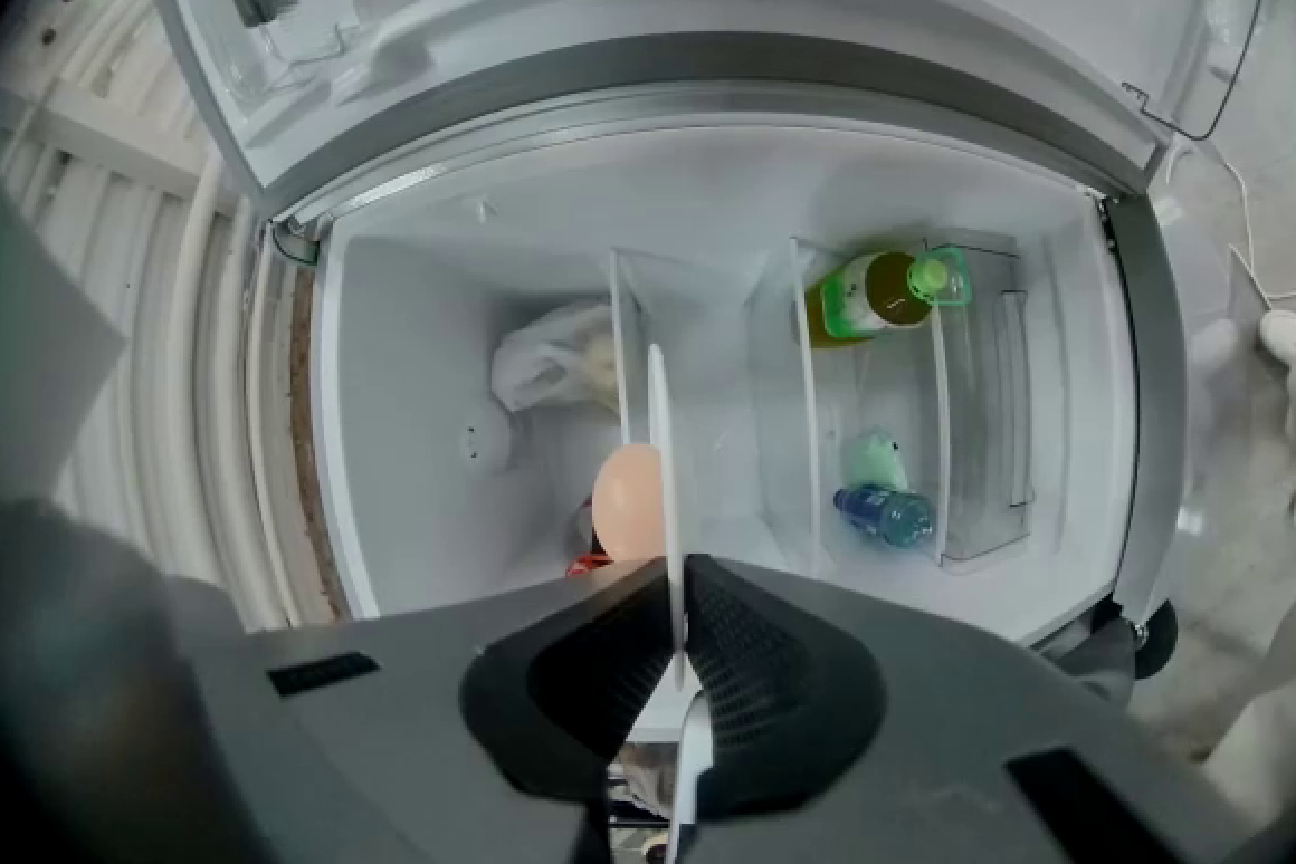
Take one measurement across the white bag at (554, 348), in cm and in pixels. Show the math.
Actual size ≈ 12.6 cm
Opposite edges: (554, 313), (554, 402)
Size in the image = 402 - 313 = 89 px
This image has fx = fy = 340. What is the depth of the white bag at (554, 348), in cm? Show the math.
Depth = focal length × actual size / size in the image = 340 × 12.6 / 89 = 48.1 cm
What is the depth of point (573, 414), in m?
0.621
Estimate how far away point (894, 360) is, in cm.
58.8
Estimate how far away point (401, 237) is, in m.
0.240
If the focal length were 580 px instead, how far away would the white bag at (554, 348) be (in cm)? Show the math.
Depth = focal length × actual size / size in the image = 580 × 12.6 / 89 = 82.1 cm
